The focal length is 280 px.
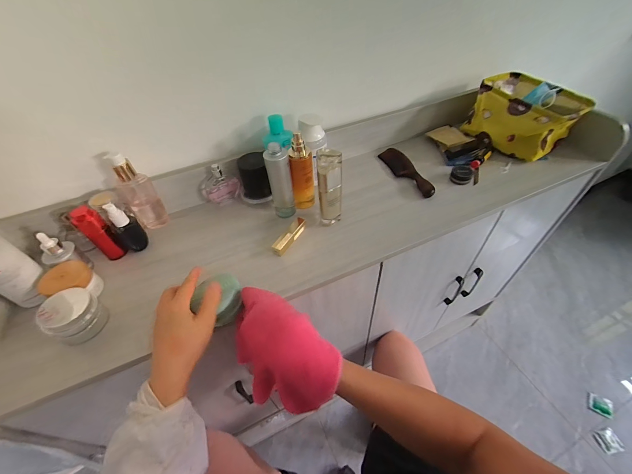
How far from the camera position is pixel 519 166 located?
629mm

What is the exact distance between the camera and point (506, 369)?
1.097 metres

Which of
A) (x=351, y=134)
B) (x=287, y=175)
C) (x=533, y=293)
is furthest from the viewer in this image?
(x=533, y=293)

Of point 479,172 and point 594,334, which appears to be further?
point 594,334

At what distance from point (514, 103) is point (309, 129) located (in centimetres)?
45.9

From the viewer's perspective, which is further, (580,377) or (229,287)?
(580,377)

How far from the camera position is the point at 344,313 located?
0.570 m

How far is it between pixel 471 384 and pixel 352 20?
1.419 m

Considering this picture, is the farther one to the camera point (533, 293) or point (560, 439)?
point (533, 293)

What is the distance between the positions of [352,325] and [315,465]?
0.663 metres

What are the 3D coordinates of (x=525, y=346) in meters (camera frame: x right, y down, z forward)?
(0.916, 0.480, 1.205)

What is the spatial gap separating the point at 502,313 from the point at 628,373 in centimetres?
46.8

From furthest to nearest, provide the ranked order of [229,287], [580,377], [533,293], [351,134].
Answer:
[533,293], [580,377], [351,134], [229,287]

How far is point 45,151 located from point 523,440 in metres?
1.620

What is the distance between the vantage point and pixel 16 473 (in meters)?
0.748

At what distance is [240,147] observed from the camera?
0.587 metres

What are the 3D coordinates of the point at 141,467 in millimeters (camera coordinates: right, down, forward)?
(-166, 219, 261)

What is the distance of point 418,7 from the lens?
805 millimetres

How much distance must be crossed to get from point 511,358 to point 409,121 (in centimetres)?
105.2

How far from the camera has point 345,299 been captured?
0.536 m

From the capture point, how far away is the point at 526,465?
0.270 meters

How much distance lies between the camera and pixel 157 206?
545 mm

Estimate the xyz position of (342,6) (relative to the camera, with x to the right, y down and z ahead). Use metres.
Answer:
(0.091, -0.780, 0.931)
